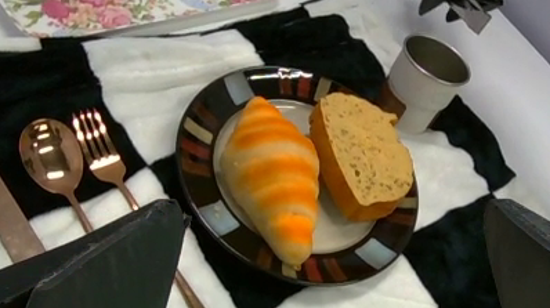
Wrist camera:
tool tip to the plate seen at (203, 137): 324 millimeters.
